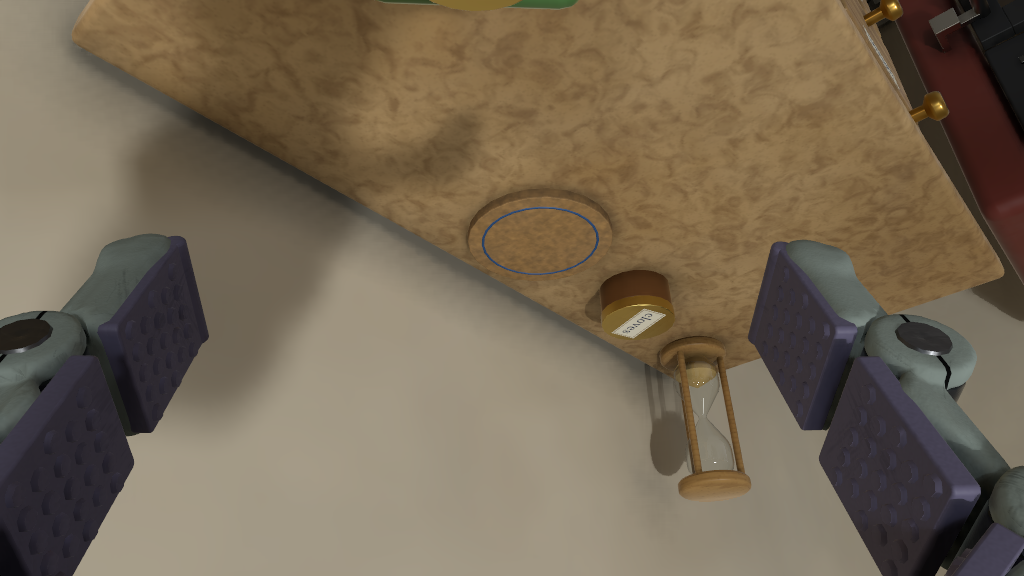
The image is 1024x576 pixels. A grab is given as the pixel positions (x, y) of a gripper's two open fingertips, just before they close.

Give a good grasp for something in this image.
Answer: [[584, 301], [685, 289]]

